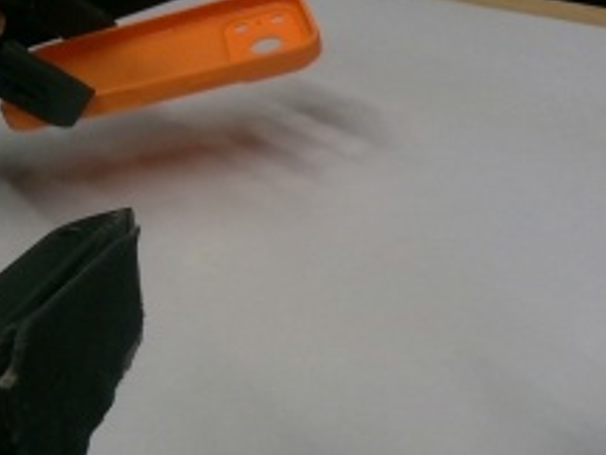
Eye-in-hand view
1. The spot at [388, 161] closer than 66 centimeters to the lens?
Yes.
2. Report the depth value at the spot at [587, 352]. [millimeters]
Around 201 millimeters.
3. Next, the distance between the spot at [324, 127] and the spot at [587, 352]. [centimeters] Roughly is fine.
It's about 20 centimeters.
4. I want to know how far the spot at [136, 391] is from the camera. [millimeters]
215 millimeters, roughly.
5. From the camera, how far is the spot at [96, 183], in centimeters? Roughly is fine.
33 centimeters.
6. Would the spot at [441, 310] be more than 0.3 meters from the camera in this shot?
No.
